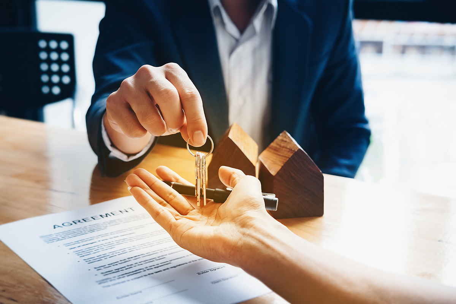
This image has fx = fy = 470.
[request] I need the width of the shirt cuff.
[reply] 6.3 cm
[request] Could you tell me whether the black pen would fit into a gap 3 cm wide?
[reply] yes
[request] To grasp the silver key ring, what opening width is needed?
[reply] 3.0 cm
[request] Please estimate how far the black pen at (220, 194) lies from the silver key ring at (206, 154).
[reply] 4.8 cm
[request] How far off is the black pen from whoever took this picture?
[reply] 50.8 cm
